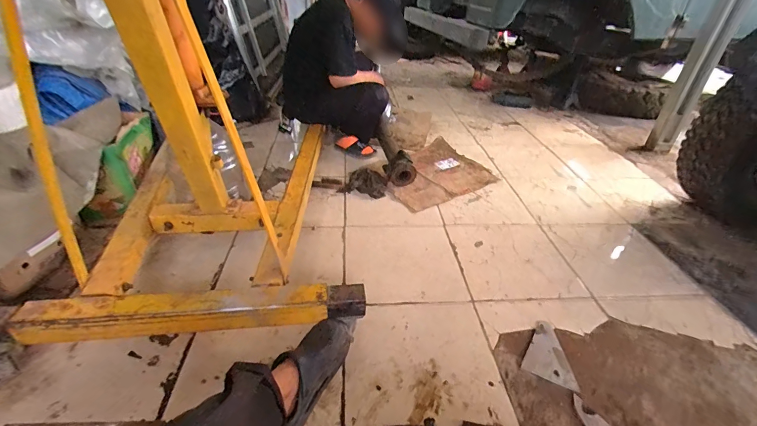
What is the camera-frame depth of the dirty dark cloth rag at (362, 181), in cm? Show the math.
Edges: (341, 187), (385, 195)
True size parallel to the image plane ≈ 20.3 cm
Apparent size = √((385 - 341)² + (195 - 187)²) = 45 px
Focal length ≈ 360 px
Depth = focal length × true size / apparent size = 360 × 20.3 / 45 = 162.4 cm
